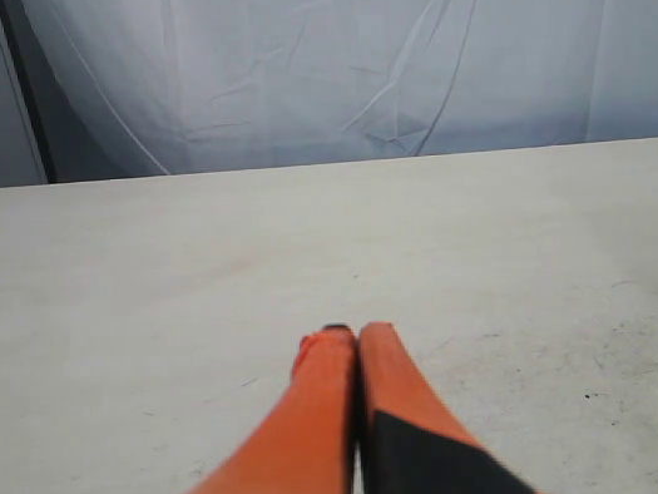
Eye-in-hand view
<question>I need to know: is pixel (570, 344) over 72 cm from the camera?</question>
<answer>no</answer>
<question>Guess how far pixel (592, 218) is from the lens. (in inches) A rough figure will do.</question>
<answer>about 22 in</answer>
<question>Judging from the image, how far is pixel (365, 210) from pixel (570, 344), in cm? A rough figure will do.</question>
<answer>about 24 cm</answer>
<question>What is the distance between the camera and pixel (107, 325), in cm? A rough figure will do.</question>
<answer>about 46 cm</answer>
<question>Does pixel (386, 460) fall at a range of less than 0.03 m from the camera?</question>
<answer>no</answer>
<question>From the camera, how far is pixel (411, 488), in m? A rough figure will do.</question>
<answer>about 0.07 m</answer>
